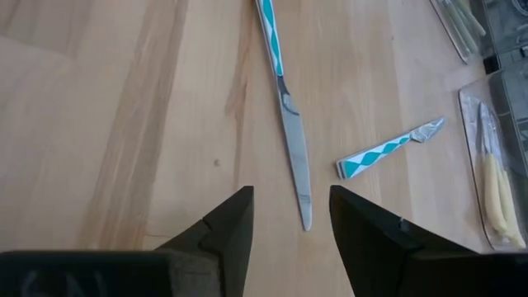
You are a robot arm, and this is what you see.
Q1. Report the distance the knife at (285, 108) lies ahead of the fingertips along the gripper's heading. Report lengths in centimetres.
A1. 9.4 centimetres

